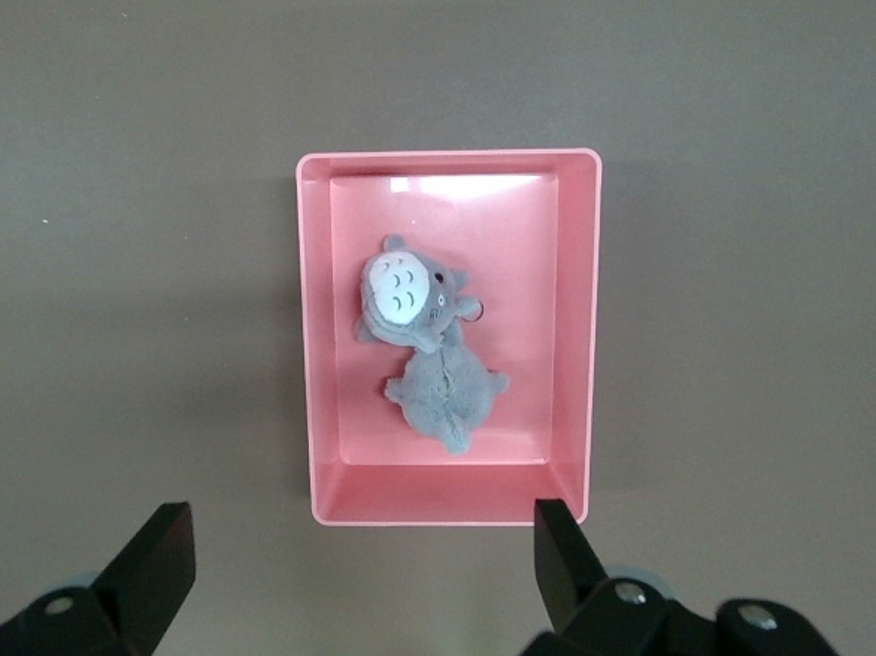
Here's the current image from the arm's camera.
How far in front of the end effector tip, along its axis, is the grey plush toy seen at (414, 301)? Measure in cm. 33.6 centimeters from the fingertips.
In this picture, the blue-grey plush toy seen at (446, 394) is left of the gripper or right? Right, no doubt.
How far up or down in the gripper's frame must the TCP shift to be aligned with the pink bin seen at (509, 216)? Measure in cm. The up/down offset of the pink bin seen at (509, 216) from the tool axis, in the gripper frame, is 9.4 centimeters up.
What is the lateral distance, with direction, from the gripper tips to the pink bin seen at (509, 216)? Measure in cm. Close to 11.7 centimeters right.
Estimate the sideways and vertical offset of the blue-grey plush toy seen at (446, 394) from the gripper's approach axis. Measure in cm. Aligning the claw with the blue-grey plush toy seen at (446, 394) in the tool frame takes 5.4 centimeters right and 6.5 centimeters down.
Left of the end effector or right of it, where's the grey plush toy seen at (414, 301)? Right!
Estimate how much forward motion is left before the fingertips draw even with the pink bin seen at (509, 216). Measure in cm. The pink bin seen at (509, 216) is 40.0 centimeters ahead.
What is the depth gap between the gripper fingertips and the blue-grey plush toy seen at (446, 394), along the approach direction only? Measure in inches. Approx. 13.7 inches.
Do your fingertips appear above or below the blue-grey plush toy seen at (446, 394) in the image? In the image, the fingertips are below the blue-grey plush toy seen at (446, 394).
